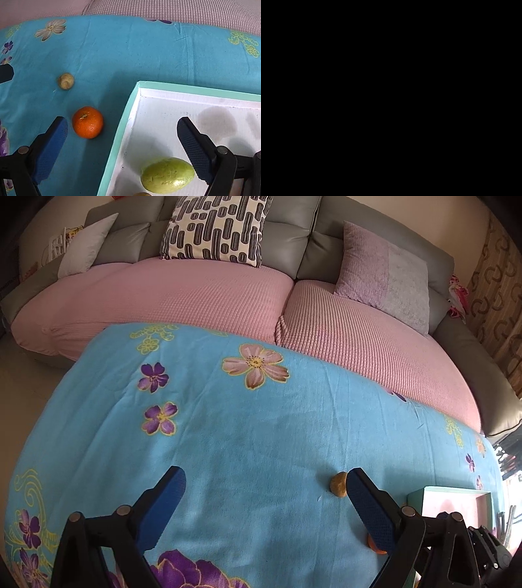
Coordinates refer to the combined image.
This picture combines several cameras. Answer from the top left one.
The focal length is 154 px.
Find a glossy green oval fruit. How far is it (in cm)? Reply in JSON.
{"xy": [167, 174], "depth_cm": 11.0}
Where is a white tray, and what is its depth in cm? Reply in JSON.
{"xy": [134, 105], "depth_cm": 18.5}
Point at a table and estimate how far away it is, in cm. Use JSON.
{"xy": [147, 55], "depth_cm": 24.6}
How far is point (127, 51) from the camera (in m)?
0.26
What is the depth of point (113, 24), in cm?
30.5
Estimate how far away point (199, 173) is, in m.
0.07
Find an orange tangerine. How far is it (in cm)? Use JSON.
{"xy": [87, 122], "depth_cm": 16.4}
